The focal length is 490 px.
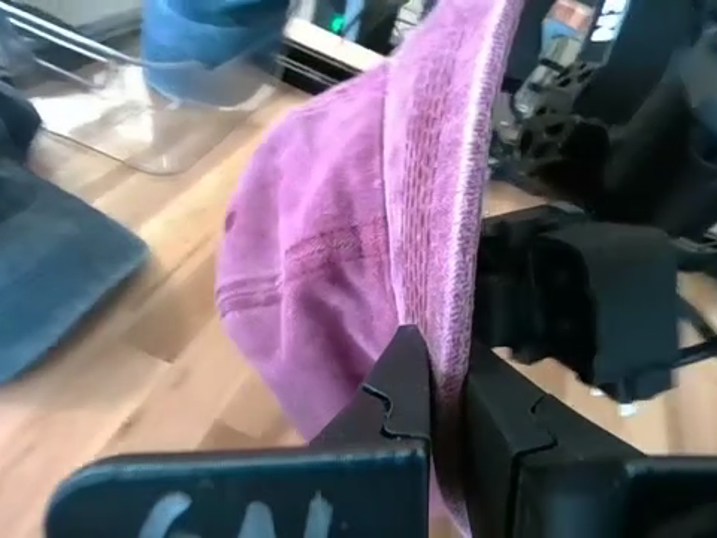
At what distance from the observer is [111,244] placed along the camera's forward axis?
0.35 metres

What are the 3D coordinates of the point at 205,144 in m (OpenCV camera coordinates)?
(-0.153, -0.126, 0.508)

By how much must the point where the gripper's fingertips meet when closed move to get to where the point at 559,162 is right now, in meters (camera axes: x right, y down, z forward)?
(0.070, -0.069, 0.106)

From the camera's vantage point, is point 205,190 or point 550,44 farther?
point 205,190

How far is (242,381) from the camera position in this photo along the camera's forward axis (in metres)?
0.34

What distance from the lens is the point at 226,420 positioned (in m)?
0.32

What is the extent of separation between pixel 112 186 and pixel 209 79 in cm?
16.1

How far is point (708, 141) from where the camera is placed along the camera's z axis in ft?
0.51

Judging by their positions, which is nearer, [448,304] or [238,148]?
[448,304]

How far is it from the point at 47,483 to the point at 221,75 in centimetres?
40.4

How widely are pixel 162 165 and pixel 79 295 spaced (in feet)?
0.63

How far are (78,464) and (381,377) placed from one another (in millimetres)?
273

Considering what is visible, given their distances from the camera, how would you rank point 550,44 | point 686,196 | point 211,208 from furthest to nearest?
point 211,208 > point 550,44 > point 686,196

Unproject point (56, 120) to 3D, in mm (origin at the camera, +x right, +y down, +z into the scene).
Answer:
(-275, -136, 472)

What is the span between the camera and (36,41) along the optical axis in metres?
0.49

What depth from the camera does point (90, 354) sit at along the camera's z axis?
328 mm

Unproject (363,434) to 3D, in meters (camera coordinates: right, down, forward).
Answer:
(0.001, 0.021, 0.062)

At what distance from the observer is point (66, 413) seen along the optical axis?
0.987 feet

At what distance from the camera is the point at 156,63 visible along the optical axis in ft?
1.69

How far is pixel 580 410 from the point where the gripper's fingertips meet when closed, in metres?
0.33

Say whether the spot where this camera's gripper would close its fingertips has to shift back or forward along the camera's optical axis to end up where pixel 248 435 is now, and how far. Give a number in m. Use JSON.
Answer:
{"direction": "forward", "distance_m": 0.204}

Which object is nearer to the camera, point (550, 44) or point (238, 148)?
point (550, 44)

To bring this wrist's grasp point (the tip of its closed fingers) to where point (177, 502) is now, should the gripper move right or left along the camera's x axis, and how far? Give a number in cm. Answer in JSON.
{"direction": "left", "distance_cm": 3.5}

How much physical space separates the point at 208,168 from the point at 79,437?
27.7 centimetres

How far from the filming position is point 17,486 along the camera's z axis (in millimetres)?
271

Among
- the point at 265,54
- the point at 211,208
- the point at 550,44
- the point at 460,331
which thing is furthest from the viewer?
the point at 265,54

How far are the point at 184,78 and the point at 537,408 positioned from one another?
1.755 ft
